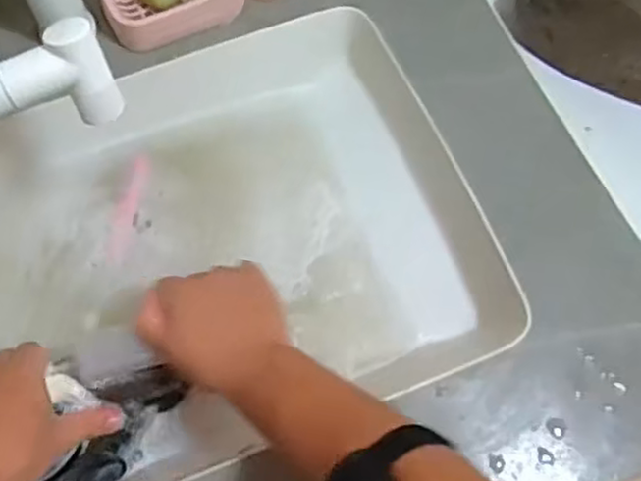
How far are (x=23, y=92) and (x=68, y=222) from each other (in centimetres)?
24.0

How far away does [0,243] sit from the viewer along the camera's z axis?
2.038 feet

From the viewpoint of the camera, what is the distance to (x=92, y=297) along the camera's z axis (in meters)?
0.619

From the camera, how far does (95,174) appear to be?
64.1 centimetres

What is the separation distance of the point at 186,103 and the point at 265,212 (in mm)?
131

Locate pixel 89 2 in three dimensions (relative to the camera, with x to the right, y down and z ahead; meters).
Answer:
(-0.220, -0.227, 0.631)

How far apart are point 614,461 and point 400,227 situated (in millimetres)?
254

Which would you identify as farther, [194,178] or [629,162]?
[629,162]

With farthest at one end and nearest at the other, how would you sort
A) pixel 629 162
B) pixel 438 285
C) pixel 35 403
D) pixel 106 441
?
pixel 629 162
pixel 438 285
pixel 106 441
pixel 35 403

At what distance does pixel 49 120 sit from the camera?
0.619 metres

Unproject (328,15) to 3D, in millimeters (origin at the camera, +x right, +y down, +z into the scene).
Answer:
(6, -219, 657)

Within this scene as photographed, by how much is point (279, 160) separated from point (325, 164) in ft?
0.148

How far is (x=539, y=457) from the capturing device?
1.707 ft

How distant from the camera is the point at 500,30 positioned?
2.136 ft

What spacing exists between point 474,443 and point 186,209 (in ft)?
1.057

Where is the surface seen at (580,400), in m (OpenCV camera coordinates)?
(0.196, 0.120, 0.545)

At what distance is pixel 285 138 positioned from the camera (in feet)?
2.197

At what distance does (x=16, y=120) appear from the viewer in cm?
60.9

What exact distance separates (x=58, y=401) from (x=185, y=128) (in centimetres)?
28.0

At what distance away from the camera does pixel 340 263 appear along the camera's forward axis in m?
0.643

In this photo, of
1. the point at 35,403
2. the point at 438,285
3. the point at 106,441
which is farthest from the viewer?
the point at 438,285

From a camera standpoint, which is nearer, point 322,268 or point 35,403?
point 35,403

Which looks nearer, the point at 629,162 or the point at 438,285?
the point at 438,285
